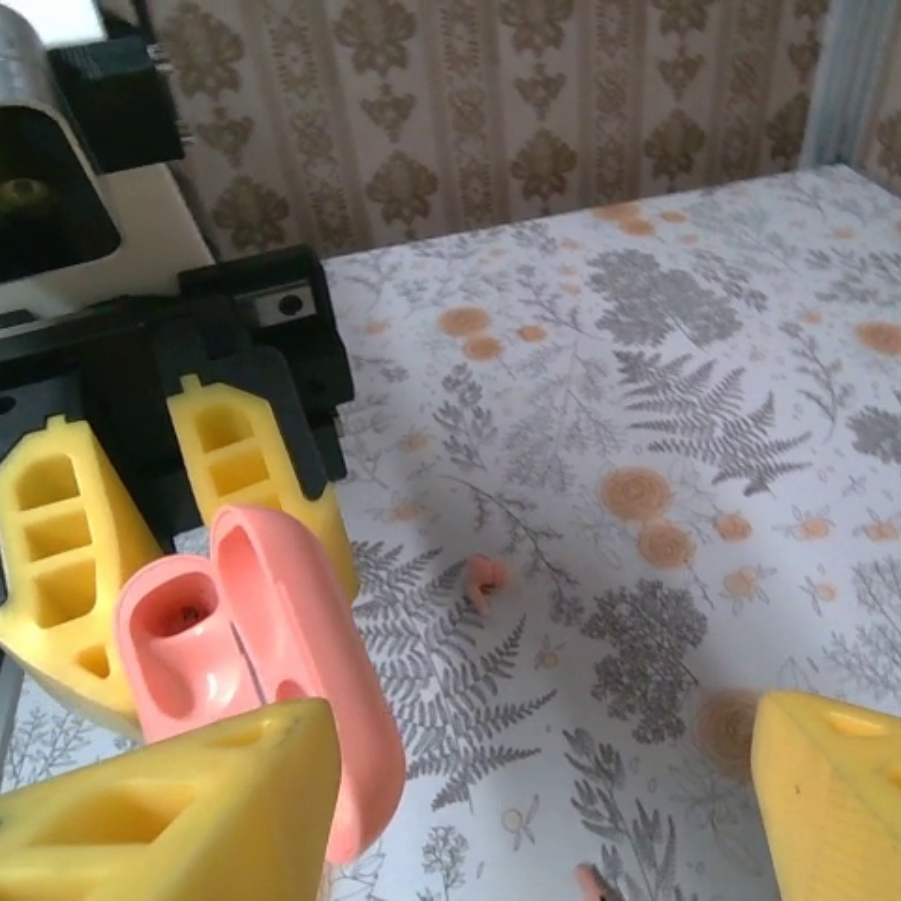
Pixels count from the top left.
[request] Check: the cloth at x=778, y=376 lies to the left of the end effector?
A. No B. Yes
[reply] A
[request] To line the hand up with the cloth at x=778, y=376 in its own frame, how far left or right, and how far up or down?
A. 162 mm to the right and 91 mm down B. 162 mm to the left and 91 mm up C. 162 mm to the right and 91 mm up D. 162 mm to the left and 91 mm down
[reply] A
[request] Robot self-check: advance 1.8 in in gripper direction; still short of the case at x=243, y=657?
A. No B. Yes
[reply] A
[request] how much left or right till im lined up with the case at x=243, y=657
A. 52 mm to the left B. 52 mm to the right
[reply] A
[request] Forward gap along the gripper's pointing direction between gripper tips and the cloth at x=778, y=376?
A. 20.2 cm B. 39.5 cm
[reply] B
